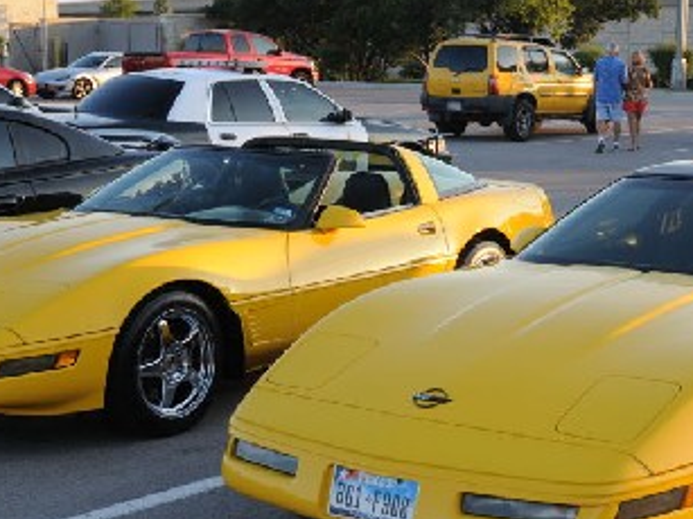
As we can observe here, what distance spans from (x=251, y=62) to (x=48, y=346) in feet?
96.6

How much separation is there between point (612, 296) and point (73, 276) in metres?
2.50

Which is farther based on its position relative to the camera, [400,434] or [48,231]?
[48,231]

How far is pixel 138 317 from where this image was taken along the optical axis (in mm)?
6529

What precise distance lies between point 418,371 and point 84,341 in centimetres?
202

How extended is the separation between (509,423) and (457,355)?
490 mm

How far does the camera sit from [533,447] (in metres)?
4.31

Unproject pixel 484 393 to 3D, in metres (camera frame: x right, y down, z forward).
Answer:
(0.43, 0.42, 4.61)

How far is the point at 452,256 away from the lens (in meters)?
8.28

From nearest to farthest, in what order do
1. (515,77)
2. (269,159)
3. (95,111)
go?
(269,159), (95,111), (515,77)

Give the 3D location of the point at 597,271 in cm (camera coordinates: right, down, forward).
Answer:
(97, 5, 570)

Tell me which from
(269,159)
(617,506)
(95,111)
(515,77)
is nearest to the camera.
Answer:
(617,506)

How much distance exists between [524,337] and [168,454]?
208 centimetres

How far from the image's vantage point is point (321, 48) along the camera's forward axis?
59779 millimetres

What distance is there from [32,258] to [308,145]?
1763 millimetres

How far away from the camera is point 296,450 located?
464cm

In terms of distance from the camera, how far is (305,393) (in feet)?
16.0

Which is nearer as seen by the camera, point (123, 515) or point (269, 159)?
point (123, 515)

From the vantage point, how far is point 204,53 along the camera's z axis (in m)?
36.2

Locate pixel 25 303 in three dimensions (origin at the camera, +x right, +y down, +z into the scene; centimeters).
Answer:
(-136, 19, 637)

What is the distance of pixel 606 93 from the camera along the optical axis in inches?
896

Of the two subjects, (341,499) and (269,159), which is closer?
(341,499)

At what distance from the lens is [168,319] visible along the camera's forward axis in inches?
265
